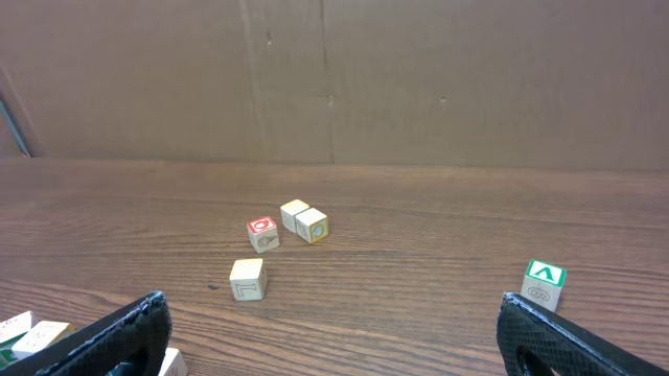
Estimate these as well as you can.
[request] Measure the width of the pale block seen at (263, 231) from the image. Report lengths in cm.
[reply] 3.5
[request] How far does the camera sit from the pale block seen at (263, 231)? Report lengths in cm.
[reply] 41.5
